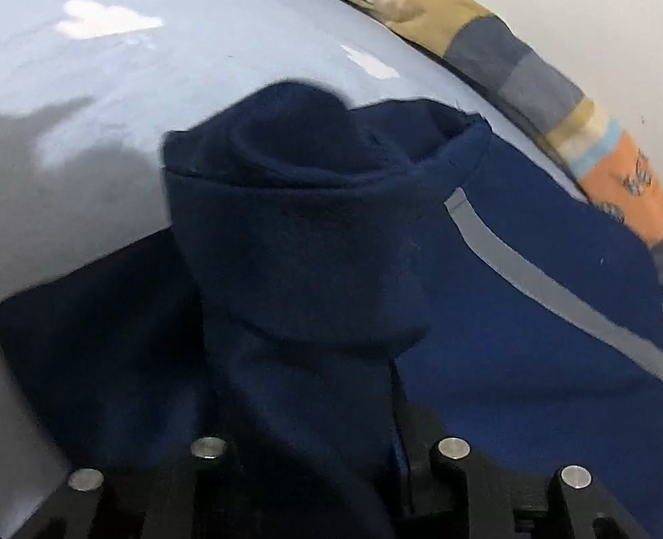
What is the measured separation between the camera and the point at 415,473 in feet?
0.244

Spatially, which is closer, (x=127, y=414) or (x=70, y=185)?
(x=127, y=414)

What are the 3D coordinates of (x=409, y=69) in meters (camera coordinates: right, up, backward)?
(0.108, 0.275, -0.512)

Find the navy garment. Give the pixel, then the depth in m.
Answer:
[331, 231], 0.091 m

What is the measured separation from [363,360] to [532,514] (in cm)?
5.1

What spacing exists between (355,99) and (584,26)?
96.0 cm

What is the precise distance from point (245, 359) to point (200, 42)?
299 millimetres

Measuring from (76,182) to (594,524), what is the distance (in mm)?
205

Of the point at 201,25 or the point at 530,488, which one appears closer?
the point at 530,488

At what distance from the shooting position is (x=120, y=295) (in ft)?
0.405

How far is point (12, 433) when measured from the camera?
8.6cm

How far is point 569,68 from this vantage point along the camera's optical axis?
2.942 feet

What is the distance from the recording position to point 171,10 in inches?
12.14

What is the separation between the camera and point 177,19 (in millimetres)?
300

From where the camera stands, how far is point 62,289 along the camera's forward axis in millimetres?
115

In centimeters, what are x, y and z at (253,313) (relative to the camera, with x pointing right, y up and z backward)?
(-1.8, -1.0, -9.1)

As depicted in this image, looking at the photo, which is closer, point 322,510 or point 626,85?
point 322,510

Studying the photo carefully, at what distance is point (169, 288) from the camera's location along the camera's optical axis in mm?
131
